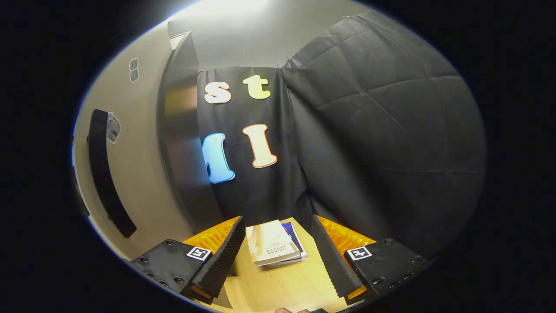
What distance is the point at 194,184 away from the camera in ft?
1.201

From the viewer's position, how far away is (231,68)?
876 millimetres

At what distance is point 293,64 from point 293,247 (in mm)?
1293

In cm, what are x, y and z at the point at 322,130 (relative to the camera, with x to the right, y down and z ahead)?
(25.9, -19.7, 77.5)

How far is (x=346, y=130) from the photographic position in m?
0.601

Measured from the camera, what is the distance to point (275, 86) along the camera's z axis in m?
1.017

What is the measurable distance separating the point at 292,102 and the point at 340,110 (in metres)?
0.465

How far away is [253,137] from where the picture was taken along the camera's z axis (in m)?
0.891

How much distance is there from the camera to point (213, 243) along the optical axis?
0.274ft

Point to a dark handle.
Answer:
[108,174]

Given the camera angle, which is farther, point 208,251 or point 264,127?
point 264,127

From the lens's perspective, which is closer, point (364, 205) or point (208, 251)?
point (208, 251)

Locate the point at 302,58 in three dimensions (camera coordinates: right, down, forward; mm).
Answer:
(172, -822, 721)

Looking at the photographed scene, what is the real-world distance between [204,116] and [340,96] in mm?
798

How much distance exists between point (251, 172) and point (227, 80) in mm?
817

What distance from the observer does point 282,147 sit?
0.980m

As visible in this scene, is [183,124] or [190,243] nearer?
[190,243]

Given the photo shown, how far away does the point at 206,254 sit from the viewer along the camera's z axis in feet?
0.200
